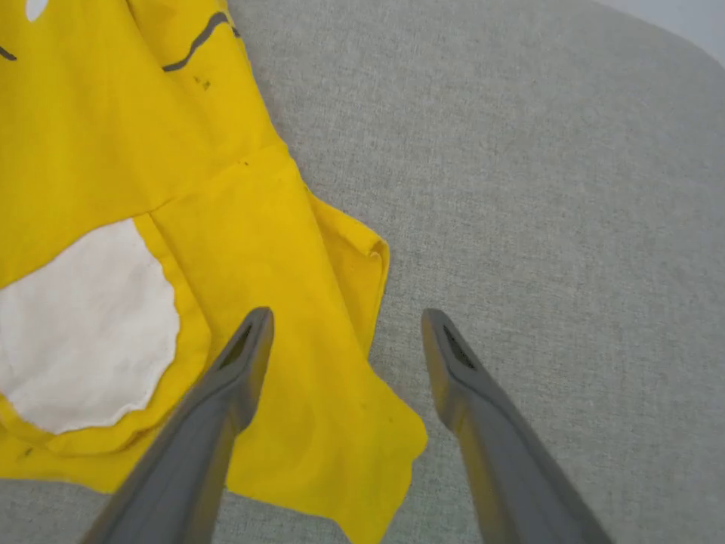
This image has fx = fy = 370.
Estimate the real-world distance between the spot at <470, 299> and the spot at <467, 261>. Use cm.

1.8 centimeters.

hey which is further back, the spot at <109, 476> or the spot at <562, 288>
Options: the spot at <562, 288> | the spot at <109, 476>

the spot at <562, 288>

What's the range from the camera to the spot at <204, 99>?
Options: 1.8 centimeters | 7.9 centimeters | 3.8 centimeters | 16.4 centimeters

16.4 centimeters

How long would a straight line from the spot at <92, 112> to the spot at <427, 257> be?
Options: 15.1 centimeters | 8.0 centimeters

15.1 centimeters

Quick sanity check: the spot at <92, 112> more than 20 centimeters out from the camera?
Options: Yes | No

No

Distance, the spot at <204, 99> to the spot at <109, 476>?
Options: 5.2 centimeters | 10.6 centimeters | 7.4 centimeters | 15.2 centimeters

15.2 centimeters

